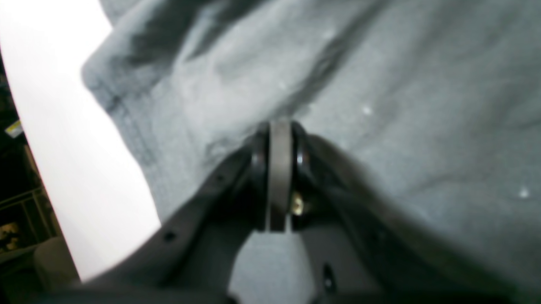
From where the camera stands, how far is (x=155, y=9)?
136mm

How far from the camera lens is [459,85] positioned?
0.295ft

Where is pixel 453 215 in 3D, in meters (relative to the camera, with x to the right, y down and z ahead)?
(0.066, 0.023, 0.092)

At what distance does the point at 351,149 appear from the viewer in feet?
0.358

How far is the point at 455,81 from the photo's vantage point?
9.0 centimetres

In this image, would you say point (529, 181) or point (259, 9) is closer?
point (529, 181)

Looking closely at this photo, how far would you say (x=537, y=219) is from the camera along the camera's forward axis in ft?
0.266

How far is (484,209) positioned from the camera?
90 millimetres

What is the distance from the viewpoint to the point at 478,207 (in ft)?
0.297

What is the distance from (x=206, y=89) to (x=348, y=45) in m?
0.078

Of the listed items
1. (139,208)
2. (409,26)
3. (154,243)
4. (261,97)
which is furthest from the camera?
(139,208)

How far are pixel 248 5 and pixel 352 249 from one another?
0.367ft

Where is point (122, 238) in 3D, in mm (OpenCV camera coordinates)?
(-119, 69, 209)

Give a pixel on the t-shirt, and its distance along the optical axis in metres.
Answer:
(394, 99), 0.100 metres

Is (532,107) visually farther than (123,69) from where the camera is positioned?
No

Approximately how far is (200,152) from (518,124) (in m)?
0.141

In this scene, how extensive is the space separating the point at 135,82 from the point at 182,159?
0.058 metres

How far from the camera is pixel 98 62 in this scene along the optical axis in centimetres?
16.8
